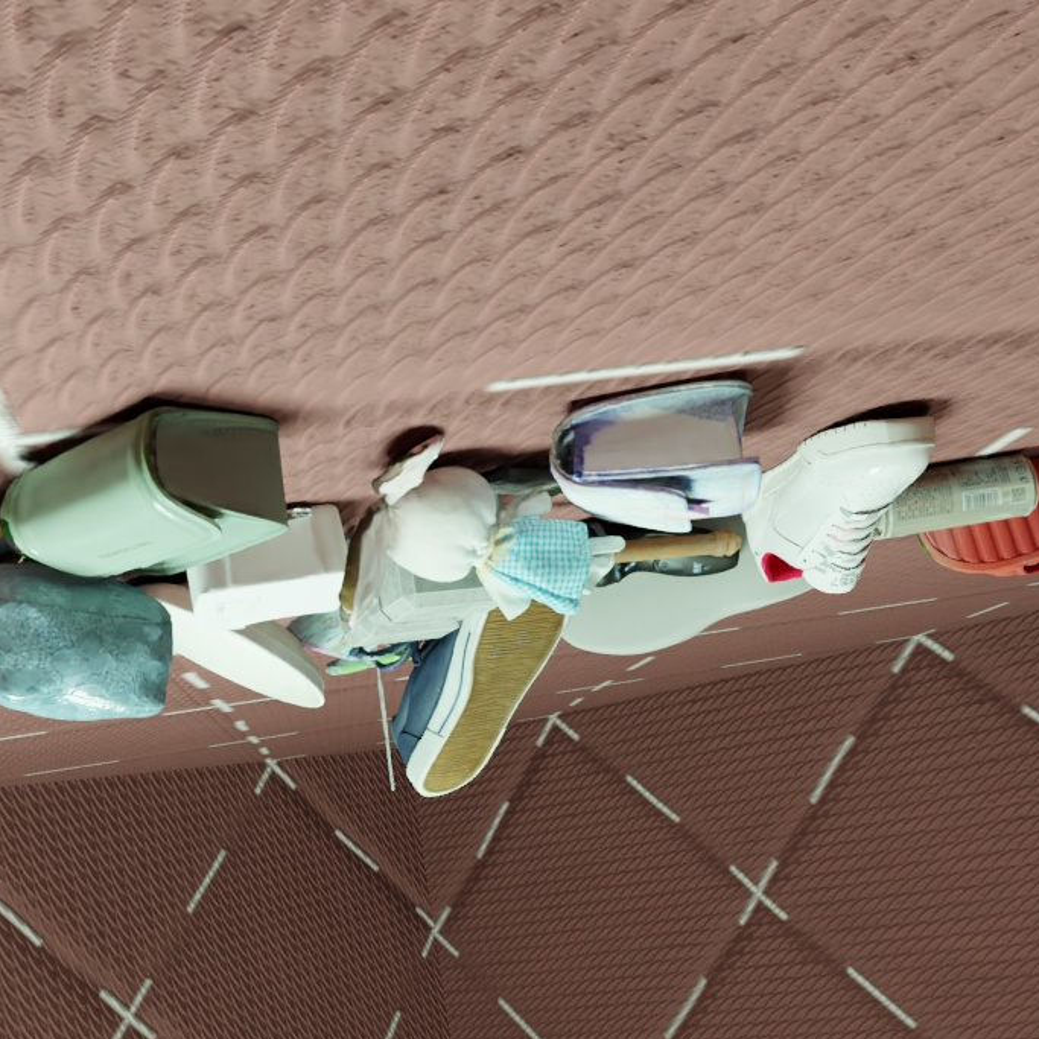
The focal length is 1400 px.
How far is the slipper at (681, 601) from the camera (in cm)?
122.6
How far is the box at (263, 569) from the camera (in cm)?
96.8
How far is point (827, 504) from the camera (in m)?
0.999
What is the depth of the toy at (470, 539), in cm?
90.2
